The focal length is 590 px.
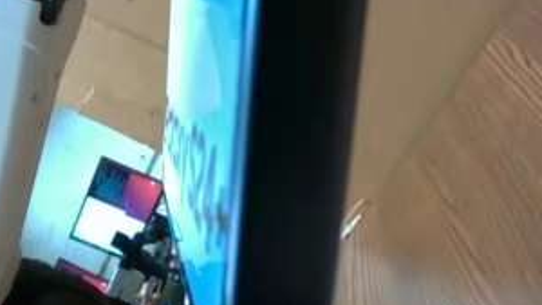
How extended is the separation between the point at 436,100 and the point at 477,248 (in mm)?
286

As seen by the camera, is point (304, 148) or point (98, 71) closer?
point (304, 148)

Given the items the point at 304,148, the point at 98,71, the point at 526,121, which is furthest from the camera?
the point at 98,71

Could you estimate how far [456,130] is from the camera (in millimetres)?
764

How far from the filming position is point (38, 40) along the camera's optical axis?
22.2cm

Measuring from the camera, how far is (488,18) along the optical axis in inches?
31.21

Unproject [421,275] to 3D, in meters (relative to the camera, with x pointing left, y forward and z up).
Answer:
(-0.168, 0.677, -0.140)

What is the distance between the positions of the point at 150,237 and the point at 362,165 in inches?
75.33

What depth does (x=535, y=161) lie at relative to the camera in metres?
0.591

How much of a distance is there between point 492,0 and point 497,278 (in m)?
0.387

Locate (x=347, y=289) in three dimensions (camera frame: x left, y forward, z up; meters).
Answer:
(-0.106, 0.832, -0.194)

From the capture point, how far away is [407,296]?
68.4cm

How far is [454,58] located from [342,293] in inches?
13.95

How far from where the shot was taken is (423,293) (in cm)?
65.5

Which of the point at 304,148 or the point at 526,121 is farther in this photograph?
the point at 526,121

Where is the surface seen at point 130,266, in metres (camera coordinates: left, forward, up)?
(0.623, 2.530, -0.505)

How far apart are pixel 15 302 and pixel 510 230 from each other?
450 millimetres

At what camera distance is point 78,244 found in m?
2.895

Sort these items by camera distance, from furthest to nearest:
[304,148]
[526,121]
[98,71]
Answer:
[98,71] → [526,121] → [304,148]

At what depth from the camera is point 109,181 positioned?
280.5cm

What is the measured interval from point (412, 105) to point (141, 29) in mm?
388

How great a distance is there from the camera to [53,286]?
33.4 centimetres
